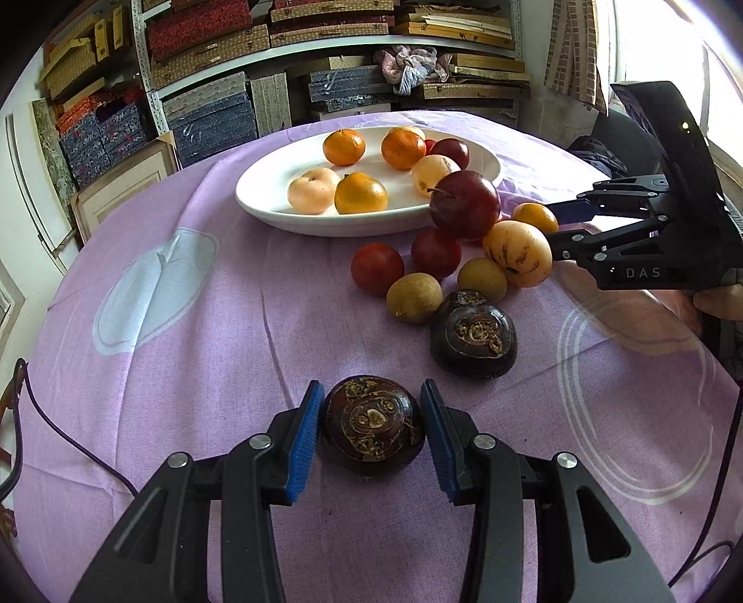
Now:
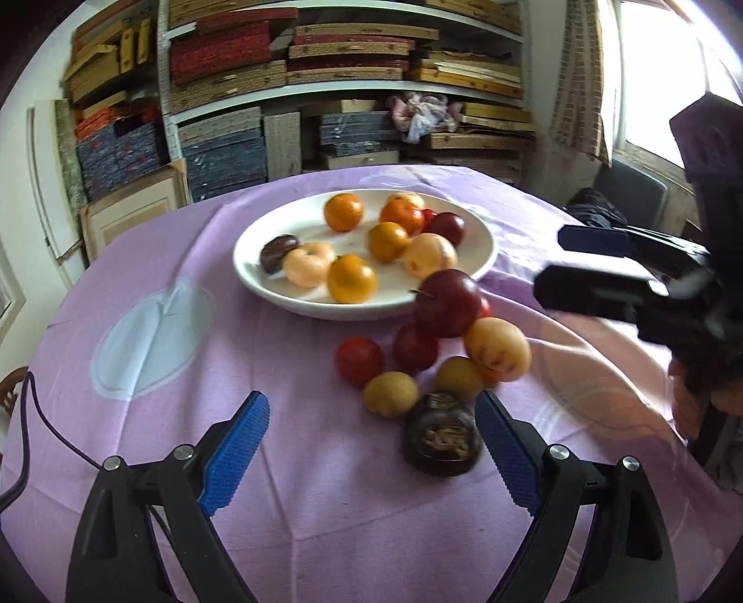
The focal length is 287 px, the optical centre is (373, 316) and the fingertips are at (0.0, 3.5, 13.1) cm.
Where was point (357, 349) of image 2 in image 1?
[375, 253]
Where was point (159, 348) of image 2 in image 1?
[162, 295]
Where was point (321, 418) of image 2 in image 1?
[339, 332]
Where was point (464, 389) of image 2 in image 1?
[489, 290]
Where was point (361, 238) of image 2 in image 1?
[365, 168]
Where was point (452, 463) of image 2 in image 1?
[488, 361]
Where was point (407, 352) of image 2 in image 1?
[427, 257]
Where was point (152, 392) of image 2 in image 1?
[156, 337]
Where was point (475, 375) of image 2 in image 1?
[498, 275]
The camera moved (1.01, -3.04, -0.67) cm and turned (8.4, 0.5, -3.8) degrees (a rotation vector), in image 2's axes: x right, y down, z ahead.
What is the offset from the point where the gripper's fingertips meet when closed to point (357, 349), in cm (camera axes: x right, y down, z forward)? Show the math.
In image 1: (375, 253)
Lens distortion: small
With the camera's turn undone = (375, 253) rotated by (-8.4, -0.5, 3.8) degrees = (375, 296)
Disparity in y = 296 - 349 = -53 px
Pixels from centre = 296 - 316 = -20 px
Depth = (focal length * move down - pixels from centre * move ahead) / disparity = (287 * (-3.04) - (-20) * (-0.67)) / (-53) = (-872.48 - 13.4) / (-53) = -885.88 / (-53) = 16.7 cm
Right of the camera = (x - centre x) * depth / focal length = (357 - 373) * 16.7 / 287 = -0.9 cm
Down from the camera = (y - centre y) * depth / focal length = (349 - 316) * 16.7 / 287 = 1.9 cm
Offset = (right, down, depth) - fingertips = (-0.9, 1.9, 16.7) - (0.0, 3.5, 13.1) = (-0.9, -1.6, 3.6) cm
Would closing now pinch that exact spot? no
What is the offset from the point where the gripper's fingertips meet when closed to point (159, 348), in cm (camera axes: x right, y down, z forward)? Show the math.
In image 1: (162, 295)
Lens distortion: too large to triangulate
Depth by eye ~ 20.0 cm
Right of the camera ~ -18.9 cm
Down from the camera ~ 2.9 cm
Offset = (right, down, depth) - fingertips = (-18.9, 2.9, 20.0) - (0.0, 3.5, 13.1) = (-18.9, -0.6, 6.9) cm
Would closing now pinch that exact spot? no
